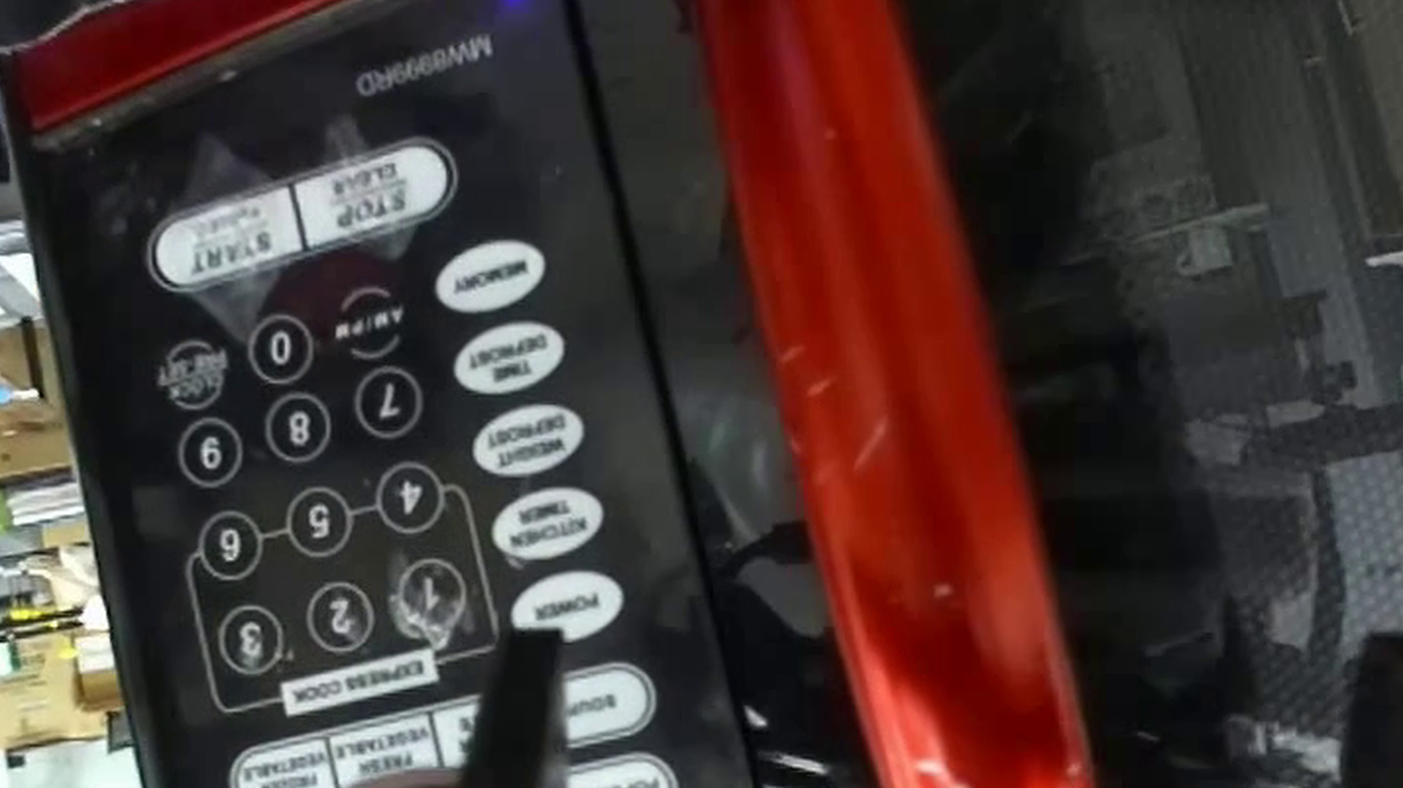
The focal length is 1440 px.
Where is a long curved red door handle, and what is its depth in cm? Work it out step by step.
Position in the image: (920, 507)
Edges: (786, 422), (998, 372)
Apparent size = √((998 − 786)² + (422 − 372)²) = 218 px
True size ≈ 2.5 cm
Distance = focal length × true size ÷ apparent size = 1440 × 2.5 ÷ 218 = 16.5 cm
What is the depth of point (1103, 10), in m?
0.20
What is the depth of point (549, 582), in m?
0.21
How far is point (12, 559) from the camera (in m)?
2.95
